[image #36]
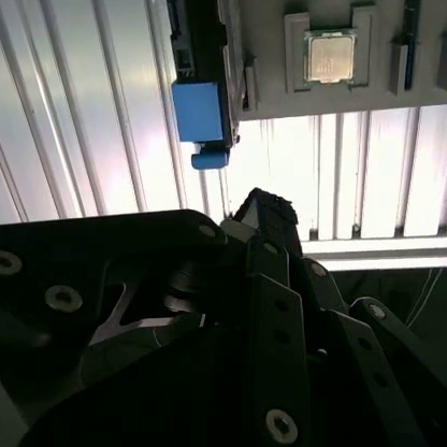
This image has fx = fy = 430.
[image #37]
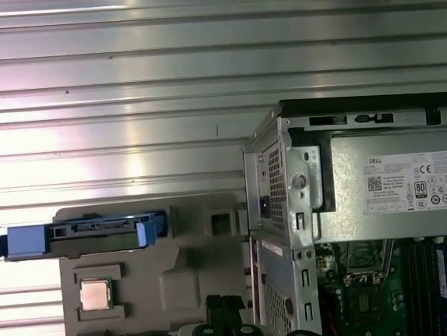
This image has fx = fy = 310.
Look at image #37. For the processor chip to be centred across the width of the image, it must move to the right.
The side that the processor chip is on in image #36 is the right.
